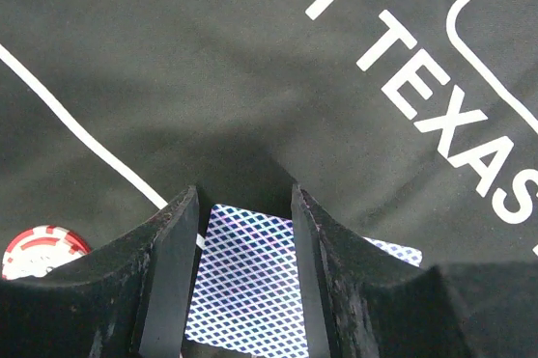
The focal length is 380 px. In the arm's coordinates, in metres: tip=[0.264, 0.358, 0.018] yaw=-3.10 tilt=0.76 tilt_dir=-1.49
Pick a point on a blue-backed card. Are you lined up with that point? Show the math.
Blue-backed card: at (247, 288)
Going straight down, the gripper lands at: (244, 196)
Offset right in the picture ≈ 0.000 m
Offset up in the picture ≈ -0.039 m
Picture right, in the arm's axes = (cos(yaw), sin(yaw)) = (cos(-3.10), sin(-3.10)) = (-0.999, -0.042)
Picture up, in the arm's axes = (-sin(yaw), cos(yaw)) = (0.042, -0.999)
Move = offset right × picture right + offset up × picture up = 0.000 × (-0.999, -0.042) + (-0.039) × (0.042, -0.999) = (-0.002, 0.039) m
Goal = tip + move = (0.264, 0.358) + (-0.002, 0.039) = (0.262, 0.397) m
Length of the move = √((-0.002)² + 0.039²) = 0.039 m
Lined up (within 0.02 m)? 0.039 ≥ 0.02, so no
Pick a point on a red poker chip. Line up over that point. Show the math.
Red poker chip: at (42, 248)
Going straight down, the gripper lands at: (244, 196)
Offset right in the picture ≈ -0.083 m
Offset up in the picture ≈ -0.020 m
Picture right, in the arm's axes = (cos(yaw), sin(yaw)) = (cos(-3.10), sin(-3.10)) = (-0.999, -0.042)
Picture up, in the arm's axes = (-sin(yaw), cos(yaw)) = (0.042, -0.999)
Move = offset right × picture right + offset up × picture up = -0.083 × (-0.999, -0.042) + (-0.020) × (0.042, -0.999) = (0.082, 0.023) m
Goal = tip + move = (0.264, 0.358) + (0.082, 0.023) = (0.346, 0.381) m
Length of the move = √(0.082² + 0.023²) = 0.085 m
Lined up to begin with (within 0.02 m)? 0.085 ≥ 0.02, so no
